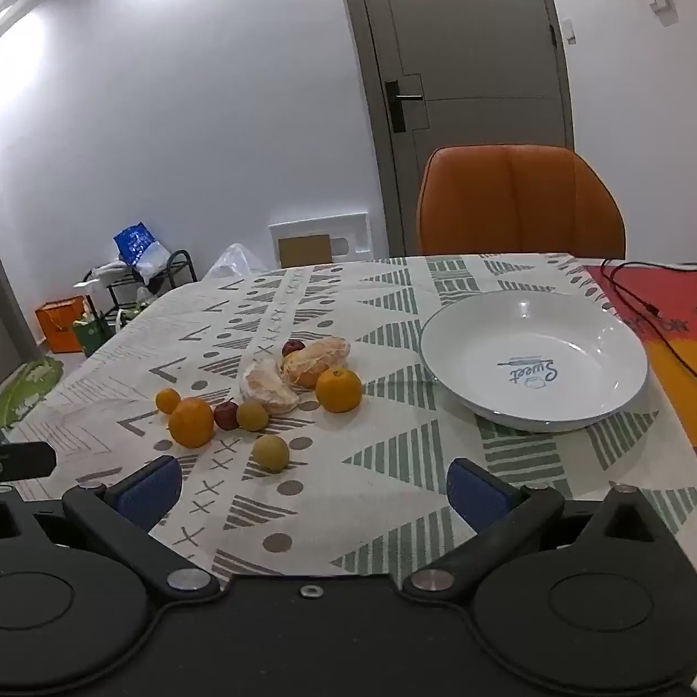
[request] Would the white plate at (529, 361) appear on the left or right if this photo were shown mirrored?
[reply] left
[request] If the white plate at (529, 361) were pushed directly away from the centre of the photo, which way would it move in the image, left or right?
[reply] right
